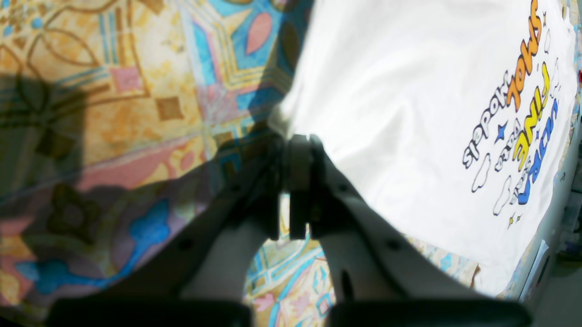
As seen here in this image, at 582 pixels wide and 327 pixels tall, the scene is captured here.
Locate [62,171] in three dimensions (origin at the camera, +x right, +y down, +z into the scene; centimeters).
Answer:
(-7.2, 0.2, 7.5)

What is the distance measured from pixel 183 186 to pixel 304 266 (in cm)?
8.7

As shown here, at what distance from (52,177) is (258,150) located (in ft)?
0.225

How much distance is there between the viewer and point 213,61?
0.301ft

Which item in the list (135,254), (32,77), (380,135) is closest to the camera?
(32,77)

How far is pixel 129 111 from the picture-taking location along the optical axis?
8.1 centimetres

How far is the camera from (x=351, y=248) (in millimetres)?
73

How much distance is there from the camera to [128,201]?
8.7 centimetres

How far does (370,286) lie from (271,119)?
7.6 centimetres

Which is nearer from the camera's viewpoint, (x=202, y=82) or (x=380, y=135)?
(x=202, y=82)

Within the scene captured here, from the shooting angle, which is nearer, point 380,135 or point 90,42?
point 90,42

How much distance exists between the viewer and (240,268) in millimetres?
86

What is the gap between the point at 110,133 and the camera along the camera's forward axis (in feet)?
0.261

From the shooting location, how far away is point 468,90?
203 mm

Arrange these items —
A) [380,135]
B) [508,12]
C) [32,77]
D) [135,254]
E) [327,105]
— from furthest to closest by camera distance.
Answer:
[508,12]
[380,135]
[327,105]
[135,254]
[32,77]

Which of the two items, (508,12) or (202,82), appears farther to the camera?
(508,12)

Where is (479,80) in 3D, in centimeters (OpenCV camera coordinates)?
(15.7, -7.4, 21.0)

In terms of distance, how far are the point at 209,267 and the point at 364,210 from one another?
0.047 meters

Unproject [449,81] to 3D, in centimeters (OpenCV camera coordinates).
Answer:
(11.5, -6.3, 18.3)

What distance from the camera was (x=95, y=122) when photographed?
0.077m

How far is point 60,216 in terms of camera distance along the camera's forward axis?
0.077 metres

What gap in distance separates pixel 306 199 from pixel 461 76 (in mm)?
178
